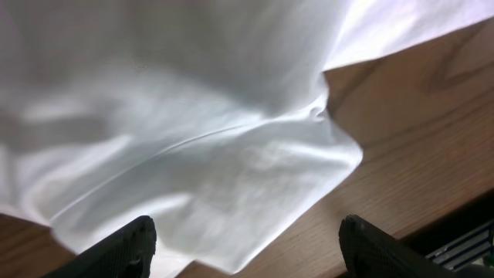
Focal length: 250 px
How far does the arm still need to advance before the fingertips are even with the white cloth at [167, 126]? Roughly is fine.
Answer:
0.06 m
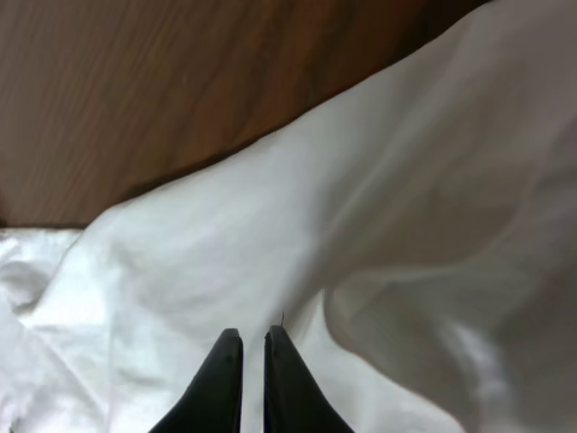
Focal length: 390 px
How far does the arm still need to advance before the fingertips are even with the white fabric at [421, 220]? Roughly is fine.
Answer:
0.03 m
